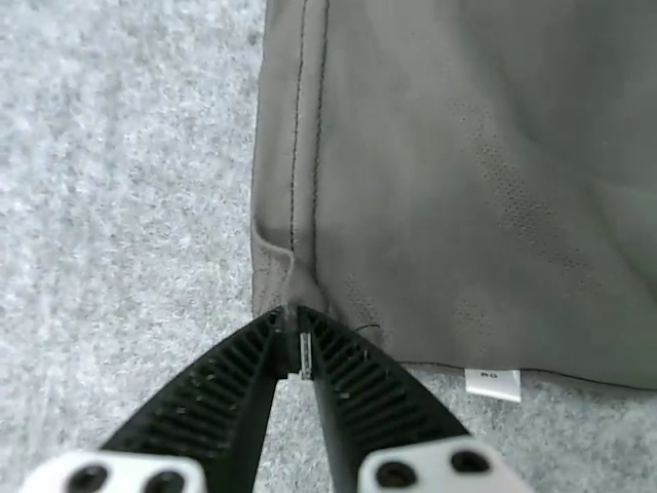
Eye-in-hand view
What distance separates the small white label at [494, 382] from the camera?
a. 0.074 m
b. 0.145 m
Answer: b
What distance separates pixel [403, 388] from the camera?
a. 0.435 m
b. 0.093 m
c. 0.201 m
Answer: b
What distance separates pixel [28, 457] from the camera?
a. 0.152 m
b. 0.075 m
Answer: a
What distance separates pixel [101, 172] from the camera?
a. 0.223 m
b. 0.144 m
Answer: b
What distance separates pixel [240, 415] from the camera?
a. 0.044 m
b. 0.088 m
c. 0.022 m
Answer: b
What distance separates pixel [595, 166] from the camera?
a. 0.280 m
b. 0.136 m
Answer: b
